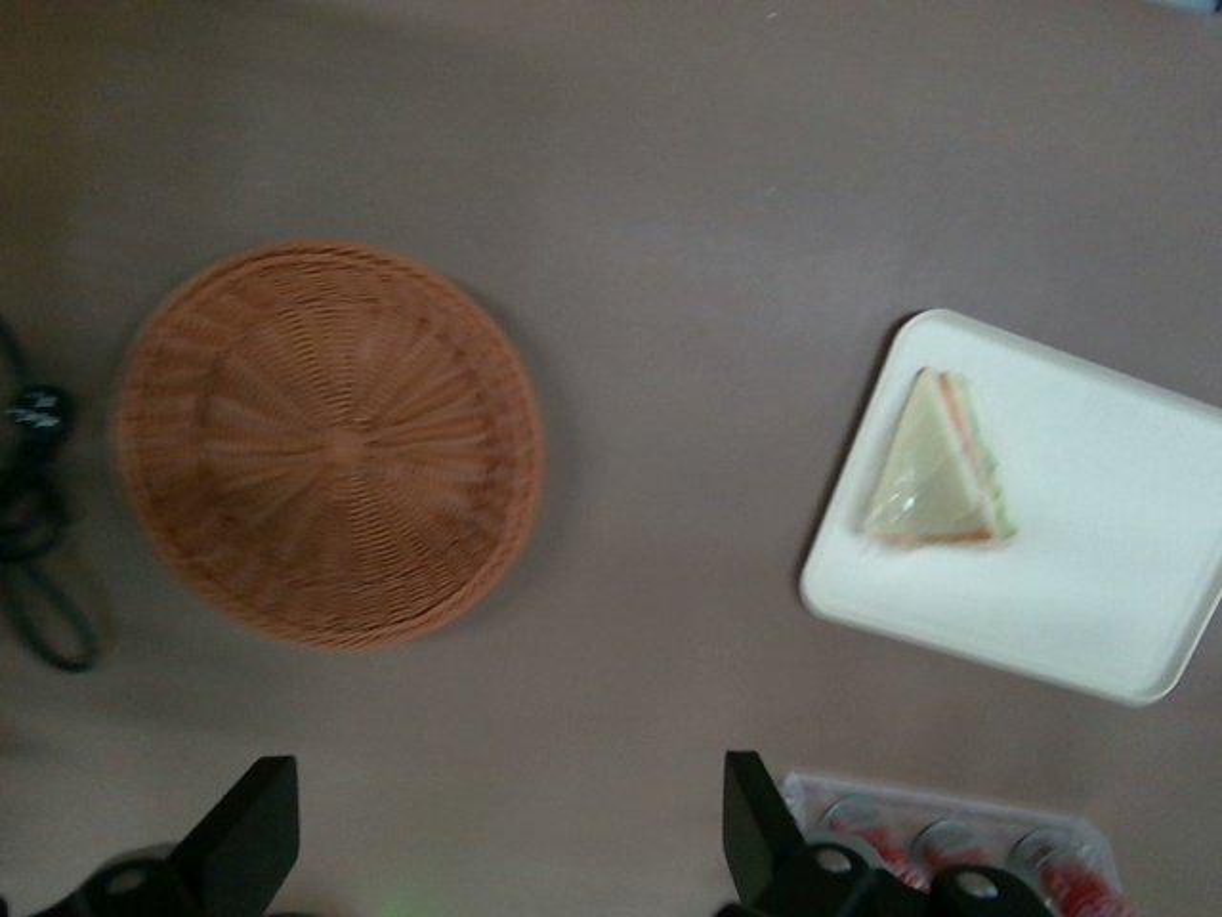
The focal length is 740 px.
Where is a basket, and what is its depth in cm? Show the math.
Pixel: (329, 428)
Edges: (119, 445), (541, 445)
Span in pixels = 541 - 119 = 422 px
True span ~ 28.7 cm
Distance = focal length * true span / span in pixels = 740 * 28.7 / 422 = 50.3 cm
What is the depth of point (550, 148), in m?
0.545
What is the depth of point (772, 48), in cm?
54.5
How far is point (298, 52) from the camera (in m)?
0.518
